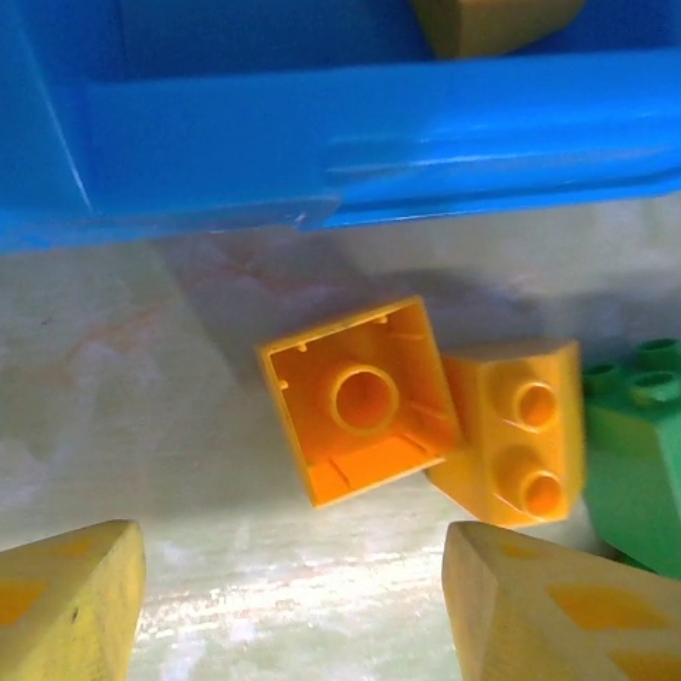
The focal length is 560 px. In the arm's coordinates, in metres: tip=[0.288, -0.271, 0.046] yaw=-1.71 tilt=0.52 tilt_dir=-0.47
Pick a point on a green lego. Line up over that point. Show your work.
Green lego: at (663, 410)
Where the gripper would land: (269, 469)
Gap right in the image: about 0.072 m
Gap up in the image: about 0.016 m
Image right, in the arm's axes = (cos(yaw), sin(yaw)) = (cos(-1.71), sin(-1.71)) = (-0.139, -0.990)
Image up, in the arm's axes = (-sin(yaw), cos(yaw)) = (0.990, -0.139)
Move = gap right * image right + gap up * image up = 0.072 * (-0.139, -0.990) + 0.016 * (0.990, -0.139) = (0.006, -0.074) m
New position = tip + move = (0.288, -0.271) + (0.006, -0.074) = (0.294, -0.345) m
Distance to move = sqrt(0.006^2 + (-0.074)^2) = 0.074 m
Lined up to begin with (within 0.02 m)? 0.074 >= 0.02, so no
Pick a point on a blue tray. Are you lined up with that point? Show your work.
Blue tray: at (0, 124)
Where the gripper would land: (269, 469)
Gap right in the image: about -0.034 m
Gap up in the image: about 0.050 m
Image right, in the arm's axes = (cos(yaw), sin(yaw)) = (cos(-1.71), sin(-1.71)) = (-0.139, -0.990)
Image up, in the arm's axes = (-sin(yaw), cos(yaw)) = (0.990, -0.139)
Move = gap right * image right + gap up * image up = -0.034 * (-0.139, -0.990) + 0.050 * (0.990, -0.139) = (0.054, 0.027) m
New position = tip + move = (0.288, -0.271) + (0.054, 0.027) = (0.342, -0.244) m
Distance to move = sqrt(0.054^2 + 0.027^2) = 0.060 m
Lined up (within 0.02 m)? 0.060 >= 0.02, so no
